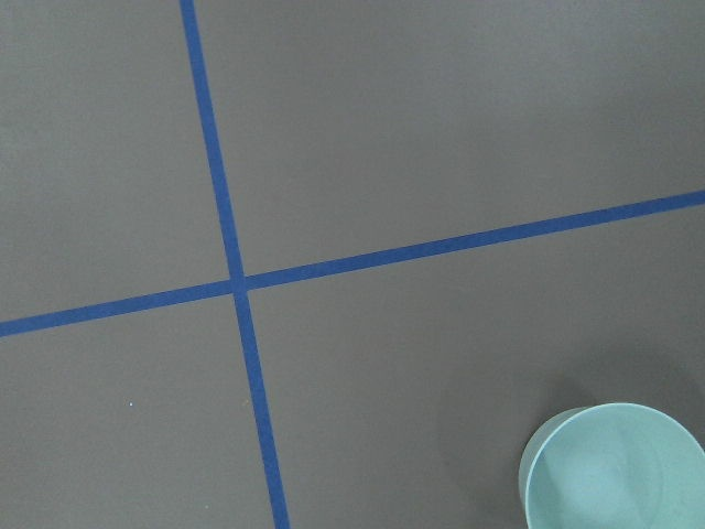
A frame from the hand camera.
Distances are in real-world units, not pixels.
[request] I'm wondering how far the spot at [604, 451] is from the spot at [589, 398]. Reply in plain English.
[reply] roughly 3.6 centimeters
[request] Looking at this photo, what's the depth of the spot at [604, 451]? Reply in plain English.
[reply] Approximately 35.3 centimeters.
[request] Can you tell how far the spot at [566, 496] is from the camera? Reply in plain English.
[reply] I'd estimate 35.2 centimeters.
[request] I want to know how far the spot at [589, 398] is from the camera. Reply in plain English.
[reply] Estimated at 35.9 centimeters.
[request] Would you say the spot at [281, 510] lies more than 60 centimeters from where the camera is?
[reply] No
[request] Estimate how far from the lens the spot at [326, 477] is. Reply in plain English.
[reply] Its depth is about 35.0 centimeters.
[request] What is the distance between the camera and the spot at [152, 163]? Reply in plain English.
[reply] About 36.6 centimeters from the camera.
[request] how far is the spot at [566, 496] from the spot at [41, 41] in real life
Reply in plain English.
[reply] The distance is about 49.6 centimeters.
